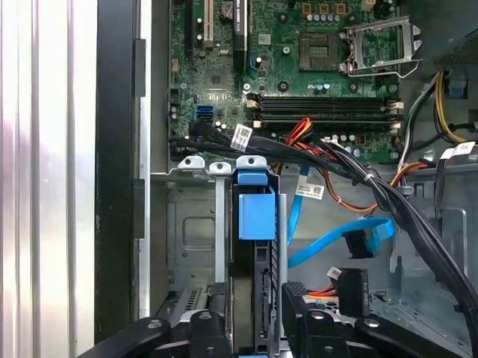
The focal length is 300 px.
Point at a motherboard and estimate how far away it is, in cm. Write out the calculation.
Position in the image: (299, 66)
Opposite edges: (170, 78), (398, 81)
Span in the image = √((398 - 170)² + (81 - 78)²) = 228 px
Physical span ≈ 24.3 cm
Distance from the camera = focal length × physical span / span in the image = 300 × 24.3 / 228 = 32.0 cm
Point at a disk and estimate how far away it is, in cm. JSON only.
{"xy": [257, 224], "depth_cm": 17.0}
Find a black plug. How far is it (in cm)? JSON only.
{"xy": [351, 287], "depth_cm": 15.3}
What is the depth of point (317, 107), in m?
0.306
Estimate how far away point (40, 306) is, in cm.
32.2
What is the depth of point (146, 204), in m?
0.158
